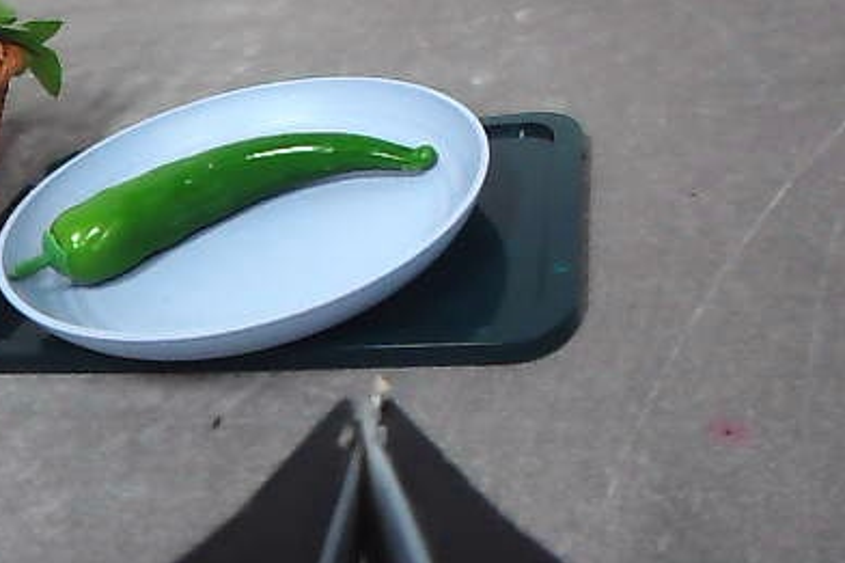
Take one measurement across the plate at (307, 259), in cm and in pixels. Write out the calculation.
Physical size ≈ 19.1 cm
Edges: (2, 294), (487, 148)
Size in the image = √((487 − 2)² + (294 − 148)²) = 506 px
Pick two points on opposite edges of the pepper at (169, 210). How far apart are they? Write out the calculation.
Physical size ≈ 15.6 cm
Edges: (18, 263), (379, 138)
Size in the image = √((379 − 18)² + (263 − 138)²) = 382 px
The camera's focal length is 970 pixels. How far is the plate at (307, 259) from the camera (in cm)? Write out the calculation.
Distance from the camera = focal length × physical size / size in the image = 970 × 19.1 / 506 = 36.6 cm
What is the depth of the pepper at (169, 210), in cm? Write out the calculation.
Distance from the camera = focal length × physical size / size in the image = 970 × 15.6 / 382 = 39.6 cm
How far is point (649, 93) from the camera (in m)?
0.450
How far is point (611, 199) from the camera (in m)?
0.386
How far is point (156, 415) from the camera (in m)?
0.332
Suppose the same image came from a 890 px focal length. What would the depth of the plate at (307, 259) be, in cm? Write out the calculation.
Distance from the camera = focal length × physical size / size in the image = 890 × 19.1 / 506 = 33.6 cm
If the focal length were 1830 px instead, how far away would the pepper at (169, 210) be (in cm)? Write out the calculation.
Distance from the camera = focal length × physical size / size in the image = 1830 × 15.6 / 382 = 74.7 cm
